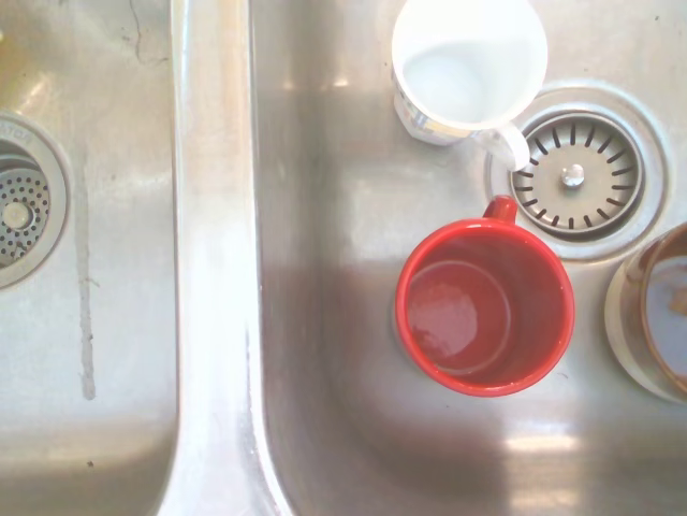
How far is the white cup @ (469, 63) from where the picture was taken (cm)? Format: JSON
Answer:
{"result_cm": 40.6}
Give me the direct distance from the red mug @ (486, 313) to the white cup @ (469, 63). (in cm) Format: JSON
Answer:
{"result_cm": 16.0}
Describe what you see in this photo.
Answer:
The photo looks down into a double-basin stainless steel sink. The right basin holds a red mug, a white mug with some pattern on its outside, and a brown-rimmed vessel partly cut off at the right edge. Each basin has a metal drain strainer, and no other dishes are visible in the left basin.
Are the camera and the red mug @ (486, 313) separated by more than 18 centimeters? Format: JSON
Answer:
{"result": true}
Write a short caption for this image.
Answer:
A red mug, a white mug and a brown-rimmed vessel sit in one side of a double metal sink.
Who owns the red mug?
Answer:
The photo doesn't show who owns the red mug, so I can't tell.
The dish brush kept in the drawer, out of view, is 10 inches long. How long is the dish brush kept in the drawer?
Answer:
10 inches
